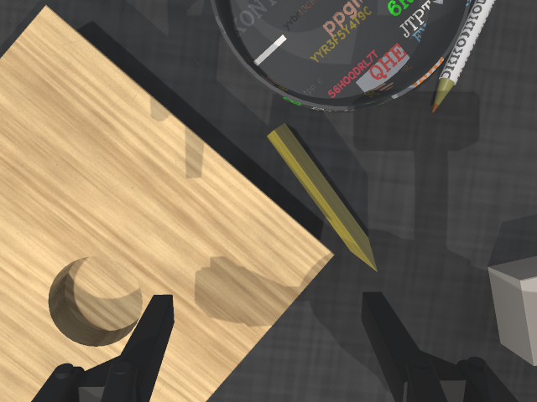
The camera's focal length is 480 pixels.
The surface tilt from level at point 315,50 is 0 deg.
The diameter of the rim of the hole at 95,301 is 4.5 cm.
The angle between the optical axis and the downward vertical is 6 deg.
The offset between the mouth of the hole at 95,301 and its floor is 2.2 cm.
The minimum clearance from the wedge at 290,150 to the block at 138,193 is 1.1 cm.
